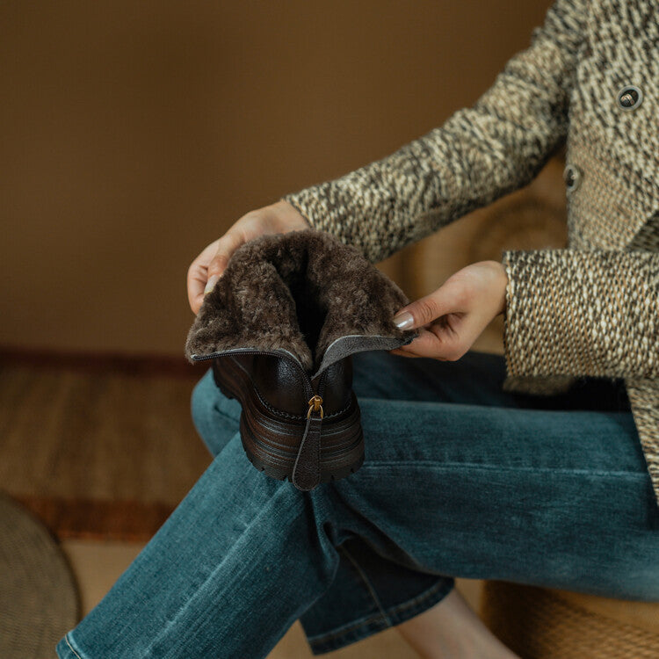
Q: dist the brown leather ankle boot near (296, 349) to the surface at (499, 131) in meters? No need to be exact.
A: Between the brown leather ankle boot near (296, 349) and the surface at (499, 131), the distance is 0.45m.
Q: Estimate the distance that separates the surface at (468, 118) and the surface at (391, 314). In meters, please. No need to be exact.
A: The estimated distance from the surface at (391, 314) to the surface at (468, 118) is 0.39m.
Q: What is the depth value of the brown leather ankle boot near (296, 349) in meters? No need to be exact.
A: The scene depth at the brown leather ankle boot near (296, 349) is 0.80m.
